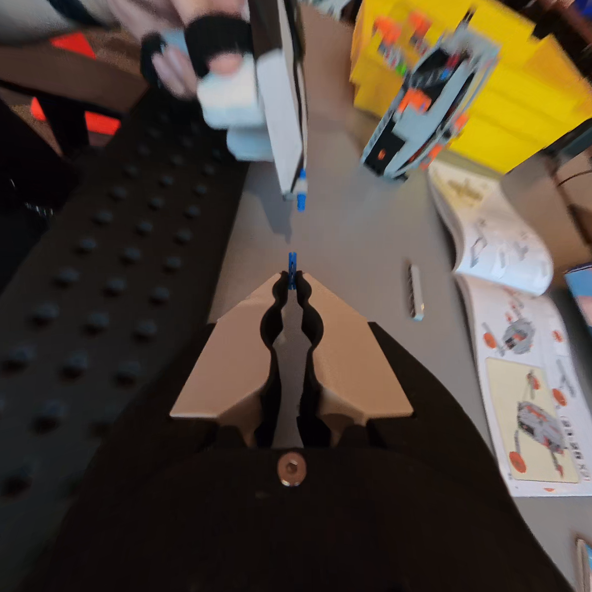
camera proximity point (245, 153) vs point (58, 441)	Point (58, 441)
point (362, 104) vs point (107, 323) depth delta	20.2 cm
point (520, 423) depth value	20.5 cm
